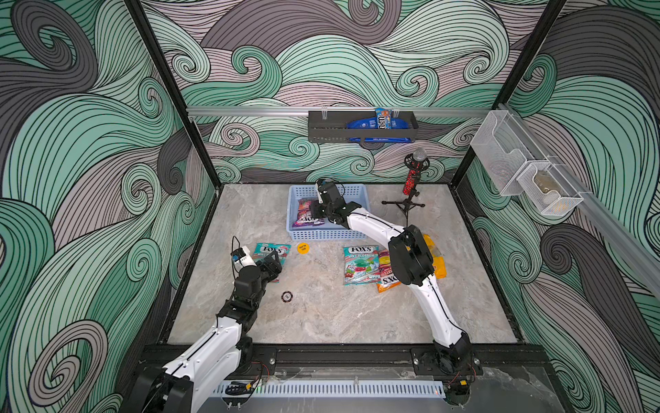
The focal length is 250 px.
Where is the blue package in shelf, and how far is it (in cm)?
(367, 123), 94.4 cm
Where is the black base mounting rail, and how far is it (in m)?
(520, 364), 0.748 m
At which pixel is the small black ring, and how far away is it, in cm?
(286, 296), 87.5 cm
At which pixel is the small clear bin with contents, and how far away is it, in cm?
(542, 182), 68.9 cm
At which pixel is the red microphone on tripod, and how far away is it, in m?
(415, 162), 0.977 m
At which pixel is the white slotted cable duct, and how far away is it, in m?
(223, 389), 0.707 m
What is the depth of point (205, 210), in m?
1.17
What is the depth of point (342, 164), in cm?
119.7
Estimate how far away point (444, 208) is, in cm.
114.5
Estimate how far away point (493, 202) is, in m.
1.01
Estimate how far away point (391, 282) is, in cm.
88.8
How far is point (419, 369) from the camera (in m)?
0.73
